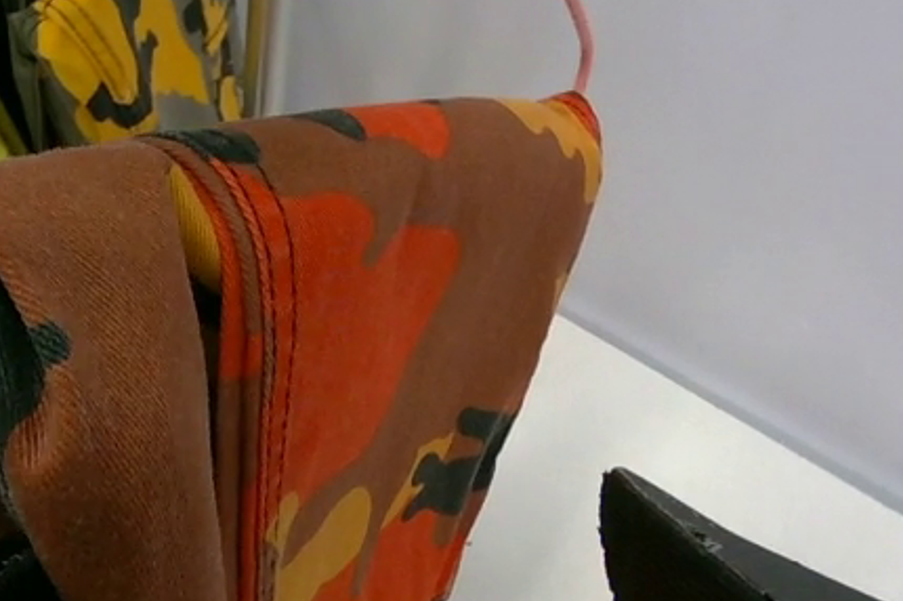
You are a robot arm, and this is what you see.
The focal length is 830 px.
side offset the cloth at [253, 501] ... 17 millimetres left
